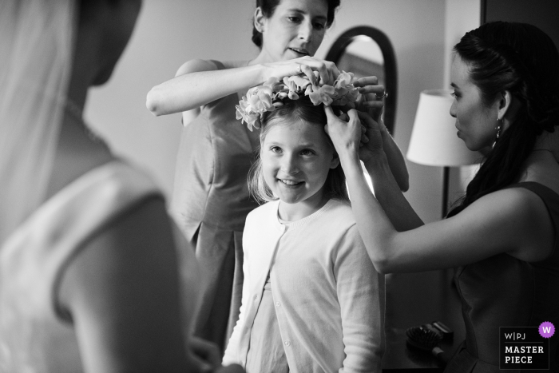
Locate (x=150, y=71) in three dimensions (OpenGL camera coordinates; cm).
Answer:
(-42, 38, -174)

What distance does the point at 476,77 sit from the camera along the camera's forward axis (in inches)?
41.6

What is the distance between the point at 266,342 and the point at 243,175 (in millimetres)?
452

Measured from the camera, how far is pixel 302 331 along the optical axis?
106 cm

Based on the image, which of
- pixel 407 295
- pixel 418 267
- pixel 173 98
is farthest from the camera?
pixel 407 295

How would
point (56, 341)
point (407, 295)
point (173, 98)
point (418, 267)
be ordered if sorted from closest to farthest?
point (56, 341), point (418, 267), point (173, 98), point (407, 295)

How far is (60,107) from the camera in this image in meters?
0.42

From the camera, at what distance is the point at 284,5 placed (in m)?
1.33

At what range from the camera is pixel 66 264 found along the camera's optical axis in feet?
1.22

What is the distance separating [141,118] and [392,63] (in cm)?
101

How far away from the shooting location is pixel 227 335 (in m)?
1.41

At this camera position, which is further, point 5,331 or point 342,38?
point 342,38

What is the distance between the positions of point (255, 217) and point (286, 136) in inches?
8.9

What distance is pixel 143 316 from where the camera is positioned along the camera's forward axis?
0.39 m

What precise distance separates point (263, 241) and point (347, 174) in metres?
0.27

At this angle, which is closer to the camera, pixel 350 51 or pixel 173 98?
pixel 173 98

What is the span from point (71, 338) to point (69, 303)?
0.12ft

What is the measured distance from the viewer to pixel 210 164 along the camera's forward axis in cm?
135

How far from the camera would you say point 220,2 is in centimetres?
180

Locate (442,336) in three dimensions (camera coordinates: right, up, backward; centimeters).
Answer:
(46, -43, -150)

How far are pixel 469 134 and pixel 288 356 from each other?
0.59m

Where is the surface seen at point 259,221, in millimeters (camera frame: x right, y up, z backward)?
(-45, -82, -1228)
